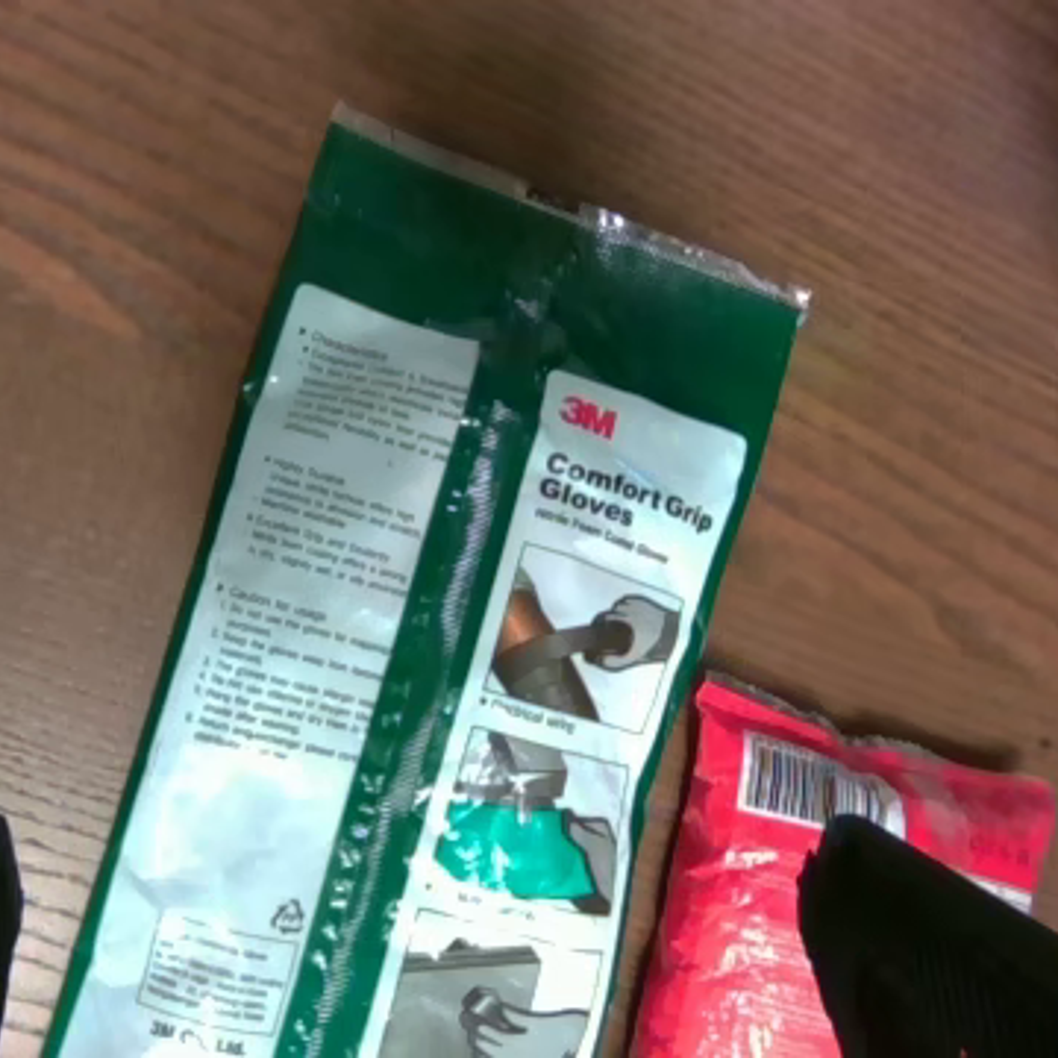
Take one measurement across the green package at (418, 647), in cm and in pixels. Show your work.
Physical size ≈ 13.0 cm
Edge pixels: (190, 580), (669, 722)
Size in pixels = √((669 - 190)² + (722 - 580)²) = 500 px
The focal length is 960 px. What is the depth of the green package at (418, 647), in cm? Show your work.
Distance from the camera = focal length · physical size / size in pixels = 960 · 13.0 / 500 = 25.0 cm
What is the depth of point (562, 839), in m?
0.24
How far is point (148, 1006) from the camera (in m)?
0.23
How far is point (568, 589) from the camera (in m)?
0.25
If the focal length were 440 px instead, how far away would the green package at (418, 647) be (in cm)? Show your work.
Distance from the camera = focal length · physical size / size in pixels = 440 · 13.0 / 500 = 11.4 cm
